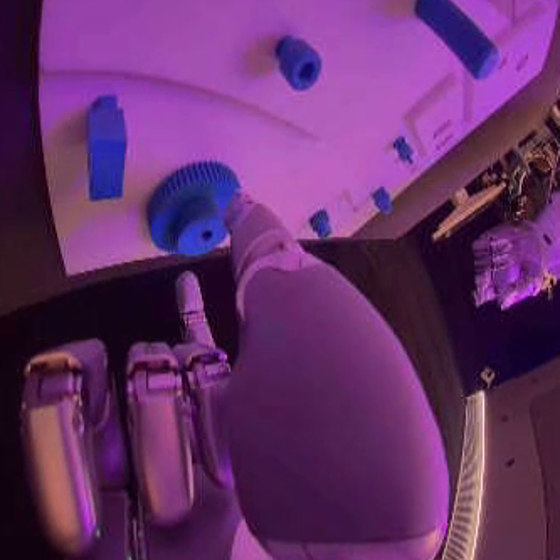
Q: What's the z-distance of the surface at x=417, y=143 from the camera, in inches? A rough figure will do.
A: Around 8 in
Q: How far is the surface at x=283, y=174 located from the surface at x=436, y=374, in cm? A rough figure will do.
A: Around 196 cm
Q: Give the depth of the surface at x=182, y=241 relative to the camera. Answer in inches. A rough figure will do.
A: Around 5 in
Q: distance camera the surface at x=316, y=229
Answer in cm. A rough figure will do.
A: Around 25 cm
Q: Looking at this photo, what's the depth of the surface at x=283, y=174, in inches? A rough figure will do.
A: Around 6 in
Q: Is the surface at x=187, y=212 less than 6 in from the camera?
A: Yes
